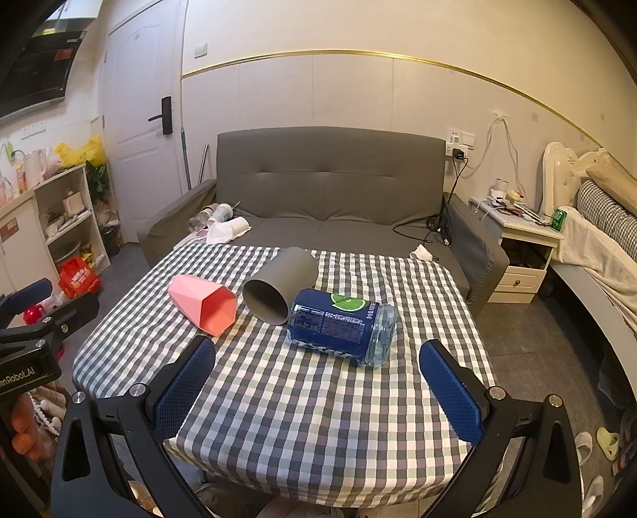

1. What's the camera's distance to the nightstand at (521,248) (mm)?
~927 mm
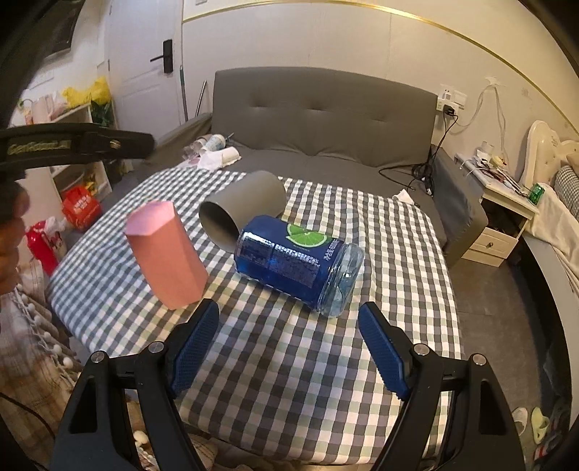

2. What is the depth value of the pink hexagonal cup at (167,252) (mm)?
~168 mm
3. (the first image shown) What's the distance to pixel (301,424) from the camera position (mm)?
~199 mm
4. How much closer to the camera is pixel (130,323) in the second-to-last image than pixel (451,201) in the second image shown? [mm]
380 mm
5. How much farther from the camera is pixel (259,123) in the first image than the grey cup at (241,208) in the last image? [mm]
875 mm
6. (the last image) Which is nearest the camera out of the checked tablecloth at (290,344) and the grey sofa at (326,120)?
the checked tablecloth
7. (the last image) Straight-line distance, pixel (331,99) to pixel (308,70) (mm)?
~189 mm
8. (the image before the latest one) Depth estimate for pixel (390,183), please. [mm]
~1068 mm
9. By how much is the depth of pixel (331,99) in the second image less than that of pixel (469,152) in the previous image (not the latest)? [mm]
139 mm
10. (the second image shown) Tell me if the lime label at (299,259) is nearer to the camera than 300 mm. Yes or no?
yes
